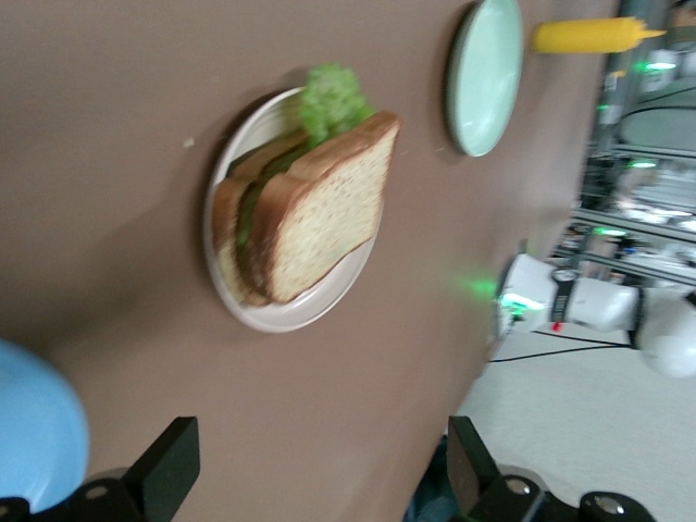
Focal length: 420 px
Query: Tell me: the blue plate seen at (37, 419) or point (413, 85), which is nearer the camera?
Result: the blue plate seen at (37, 419)
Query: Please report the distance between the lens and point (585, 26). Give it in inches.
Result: Estimated at 25.8 inches.
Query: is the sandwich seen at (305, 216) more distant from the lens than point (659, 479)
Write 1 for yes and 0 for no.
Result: 0
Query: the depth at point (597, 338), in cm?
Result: That's 105.6 centimetres.
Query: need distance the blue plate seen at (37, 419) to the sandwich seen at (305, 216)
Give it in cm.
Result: Around 18.7 centimetres.
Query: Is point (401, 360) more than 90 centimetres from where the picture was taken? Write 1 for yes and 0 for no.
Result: 0
